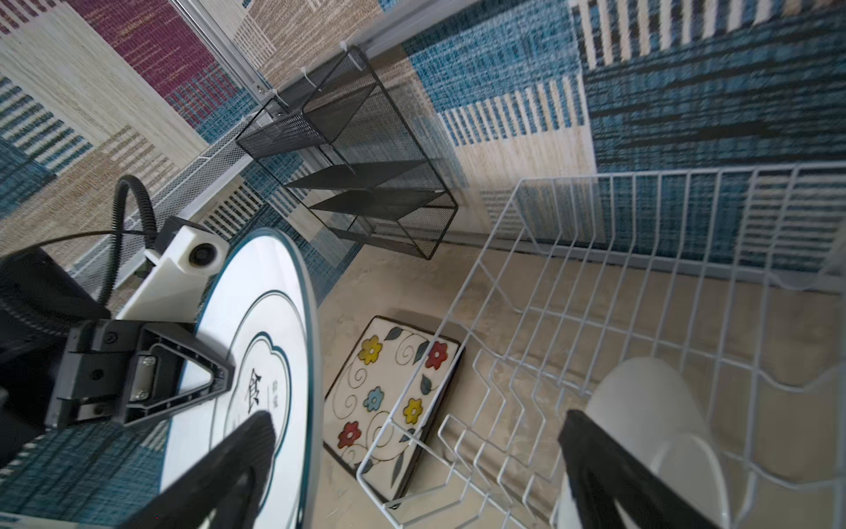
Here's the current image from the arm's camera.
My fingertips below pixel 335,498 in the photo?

No.

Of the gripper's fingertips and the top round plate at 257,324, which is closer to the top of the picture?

The top round plate at 257,324.

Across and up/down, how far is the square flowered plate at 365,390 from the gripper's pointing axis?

Left 9.1 centimetres, down 31.6 centimetres.

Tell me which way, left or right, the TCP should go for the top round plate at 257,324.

Left.

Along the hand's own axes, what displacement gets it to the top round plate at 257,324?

Left 10.7 centimetres, down 3.3 centimetres, forward 9.3 centimetres.

